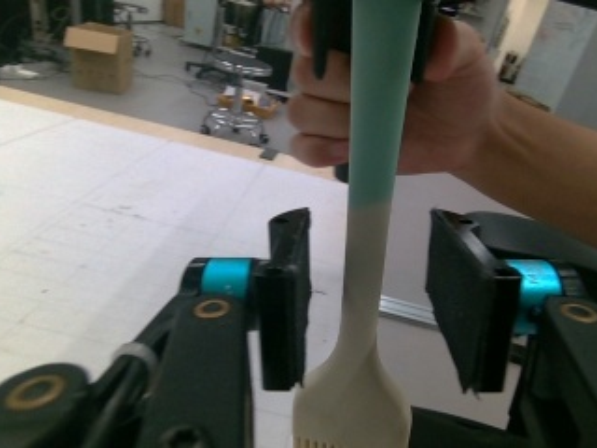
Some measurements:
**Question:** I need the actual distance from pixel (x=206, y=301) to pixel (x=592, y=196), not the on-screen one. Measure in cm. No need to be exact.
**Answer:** 28 centimeters

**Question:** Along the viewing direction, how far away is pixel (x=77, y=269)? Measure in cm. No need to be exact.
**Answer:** 29 centimeters

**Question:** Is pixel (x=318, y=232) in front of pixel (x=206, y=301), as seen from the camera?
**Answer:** no

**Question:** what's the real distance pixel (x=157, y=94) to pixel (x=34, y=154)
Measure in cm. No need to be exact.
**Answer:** 271 centimeters

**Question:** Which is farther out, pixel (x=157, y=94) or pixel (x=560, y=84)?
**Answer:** pixel (x=560, y=84)

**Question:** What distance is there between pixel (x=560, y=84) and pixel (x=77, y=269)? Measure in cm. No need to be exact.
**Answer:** 442 centimeters

